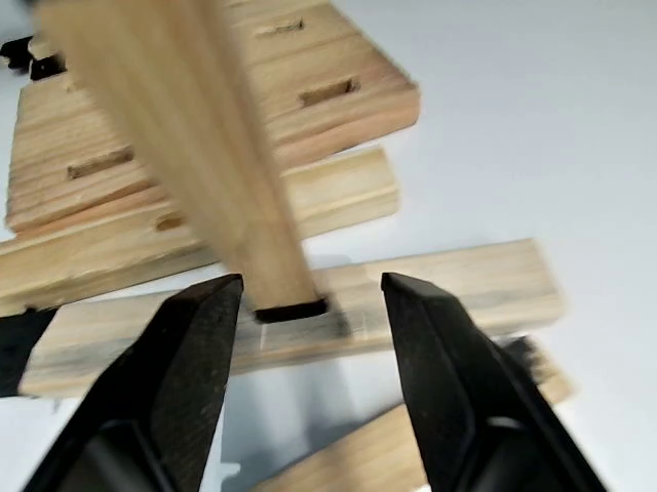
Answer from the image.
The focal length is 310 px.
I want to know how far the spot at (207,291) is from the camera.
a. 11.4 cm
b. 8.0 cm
b.
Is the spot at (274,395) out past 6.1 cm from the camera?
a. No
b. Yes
b.
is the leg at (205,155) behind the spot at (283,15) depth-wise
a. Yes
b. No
b.
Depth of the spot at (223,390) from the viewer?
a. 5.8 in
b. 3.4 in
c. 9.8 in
b.
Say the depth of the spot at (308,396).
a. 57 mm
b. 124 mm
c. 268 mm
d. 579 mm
b.
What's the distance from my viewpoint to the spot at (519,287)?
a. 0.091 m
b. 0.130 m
b.
